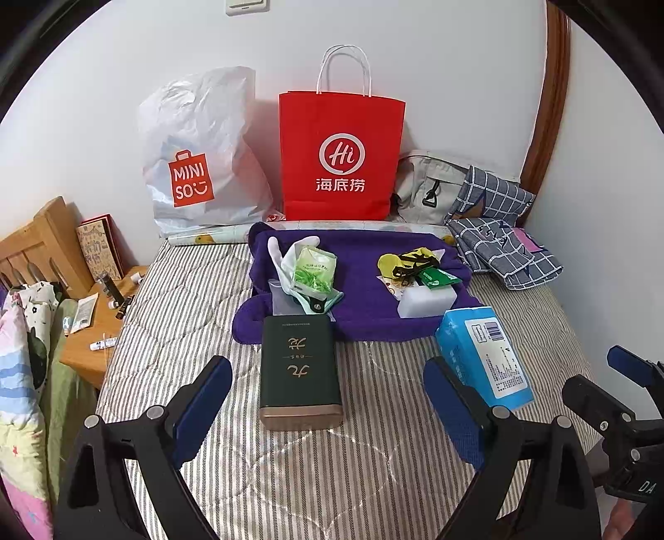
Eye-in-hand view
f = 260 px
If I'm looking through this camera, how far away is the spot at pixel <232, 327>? 32.6 cm
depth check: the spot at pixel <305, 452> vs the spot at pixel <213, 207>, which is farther the spot at pixel <213, 207>
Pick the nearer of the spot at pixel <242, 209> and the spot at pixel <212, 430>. the spot at pixel <212, 430>
